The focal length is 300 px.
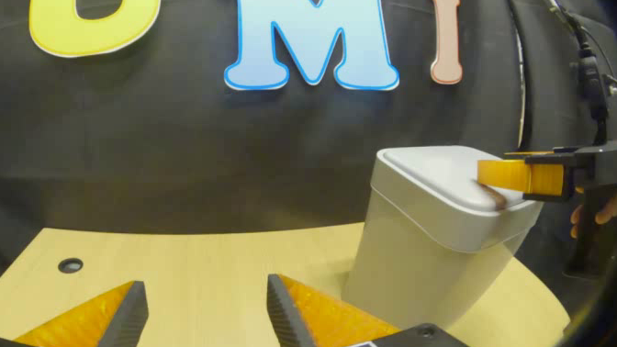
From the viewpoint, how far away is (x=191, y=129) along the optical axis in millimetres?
528

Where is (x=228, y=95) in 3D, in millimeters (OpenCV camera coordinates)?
(-149, -170, 528)

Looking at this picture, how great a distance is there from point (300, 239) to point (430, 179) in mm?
430

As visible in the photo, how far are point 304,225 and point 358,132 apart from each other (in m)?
0.274

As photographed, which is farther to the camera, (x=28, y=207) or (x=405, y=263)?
(x=28, y=207)

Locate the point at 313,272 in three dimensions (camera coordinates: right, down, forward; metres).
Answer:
(0.023, 0.227, 0.577)

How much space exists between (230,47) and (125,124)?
272mm

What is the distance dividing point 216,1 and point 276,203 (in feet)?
1.640

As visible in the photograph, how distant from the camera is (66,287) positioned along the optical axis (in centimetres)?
37.1

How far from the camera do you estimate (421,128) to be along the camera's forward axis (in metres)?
0.703

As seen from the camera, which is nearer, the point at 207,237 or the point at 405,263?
the point at 405,263

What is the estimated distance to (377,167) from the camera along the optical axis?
1.297 feet

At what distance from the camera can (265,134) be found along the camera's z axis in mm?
582

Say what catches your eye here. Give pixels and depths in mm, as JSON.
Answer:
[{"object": "white desktop garbage bin", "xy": [431, 247], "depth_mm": 293}, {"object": "bare wooden desktop", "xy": [183, 274], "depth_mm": 502}]

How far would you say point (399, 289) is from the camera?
1.108ft

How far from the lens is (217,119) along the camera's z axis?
53.8 cm

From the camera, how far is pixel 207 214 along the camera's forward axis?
61.1 centimetres
